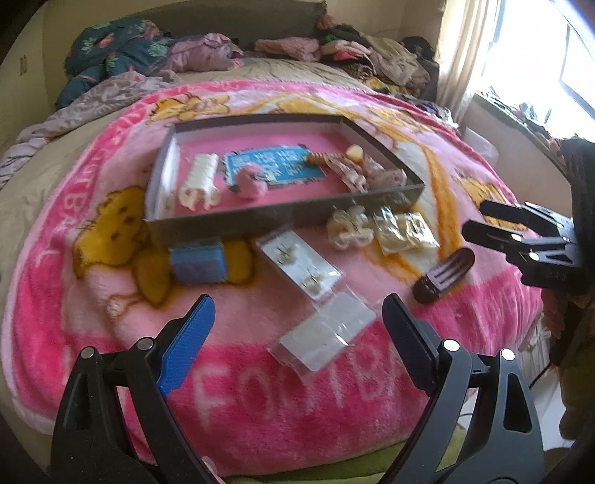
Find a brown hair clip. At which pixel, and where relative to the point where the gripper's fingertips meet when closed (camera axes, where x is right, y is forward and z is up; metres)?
(444,273), offset (0.162, 0.081, -0.005)

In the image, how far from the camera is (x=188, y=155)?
0.950ft

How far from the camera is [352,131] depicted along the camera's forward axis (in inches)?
14.35

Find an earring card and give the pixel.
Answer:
(301, 262)

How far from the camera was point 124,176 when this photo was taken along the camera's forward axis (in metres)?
0.248

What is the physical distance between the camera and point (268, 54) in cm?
132.6

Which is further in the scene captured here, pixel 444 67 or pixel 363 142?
pixel 444 67

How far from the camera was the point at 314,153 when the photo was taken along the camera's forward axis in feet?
0.965

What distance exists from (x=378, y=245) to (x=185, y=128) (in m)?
0.323

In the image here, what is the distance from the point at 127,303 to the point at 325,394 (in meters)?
0.169

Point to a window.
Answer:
[539,56]

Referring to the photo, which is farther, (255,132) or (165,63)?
(165,63)

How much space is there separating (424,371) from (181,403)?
0.154m

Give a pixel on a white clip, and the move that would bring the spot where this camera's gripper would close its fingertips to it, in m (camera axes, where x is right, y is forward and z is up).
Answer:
[198,181], offset (-0.089, 0.060, 0.086)

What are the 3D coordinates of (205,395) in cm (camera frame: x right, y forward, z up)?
(-6.4, 12.3, -11.0)

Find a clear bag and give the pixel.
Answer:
(327, 337)

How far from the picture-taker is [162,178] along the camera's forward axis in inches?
8.69

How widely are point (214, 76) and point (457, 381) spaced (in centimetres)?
113.4

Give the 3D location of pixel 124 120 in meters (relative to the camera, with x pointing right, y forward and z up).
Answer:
(-0.396, 0.364, 0.268)

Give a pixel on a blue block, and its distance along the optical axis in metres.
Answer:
[198,260], 0.159 metres

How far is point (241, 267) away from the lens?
0.194 metres

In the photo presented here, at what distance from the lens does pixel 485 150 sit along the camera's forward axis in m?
1.135

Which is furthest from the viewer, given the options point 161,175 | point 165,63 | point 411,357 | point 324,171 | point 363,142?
point 165,63
